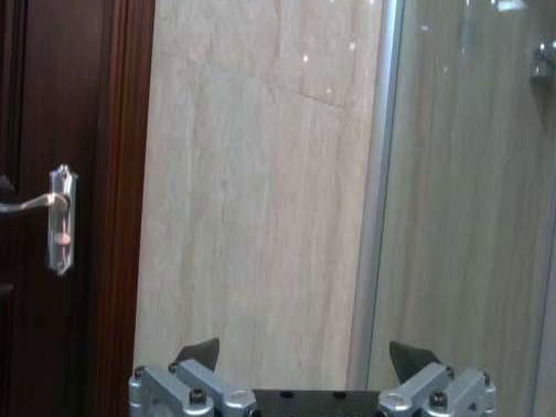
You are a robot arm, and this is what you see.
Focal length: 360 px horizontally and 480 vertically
Not the pixel distance, the real one: how far is the spot at (104, 172) from the spot at (510, 239)?
a) 26.3 in
b) 37.4 in
c) 18.5 in
d) 13.0 in
a
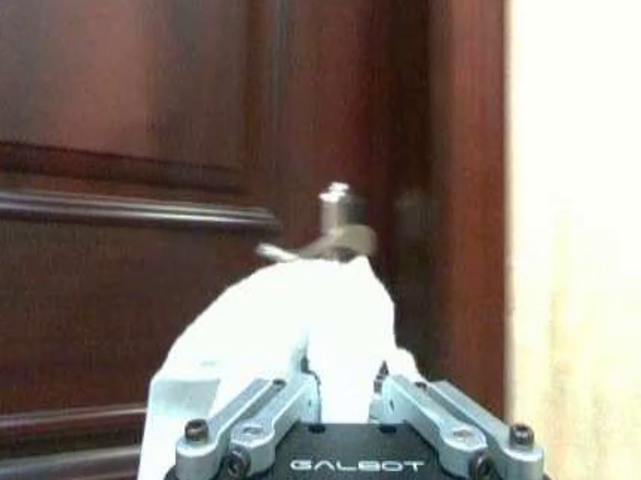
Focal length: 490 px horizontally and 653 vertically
Not the pixel distance, the real one: how far is the spot at (139, 21) from the spot at (574, 265)?
a) 18.1 in
b) 10.9 in
c) 4.0 in
d) 6.6 in
a
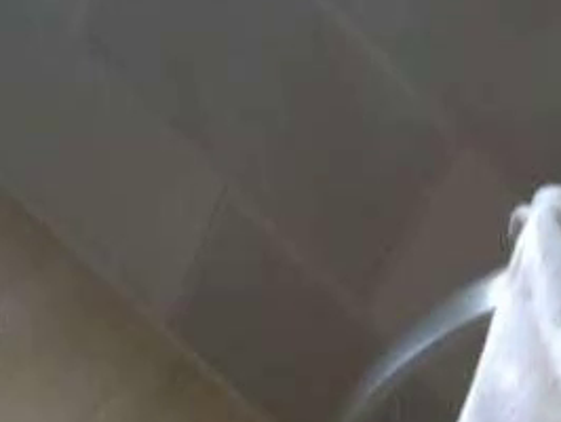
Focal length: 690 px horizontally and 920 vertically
Not the pixel distance, the real one: how far is the spot at (540, 47) from the spot at (308, 207)?
a) 16.9 in
b) 99.5 in
c) 55.1 in
d) 30.5 in
a
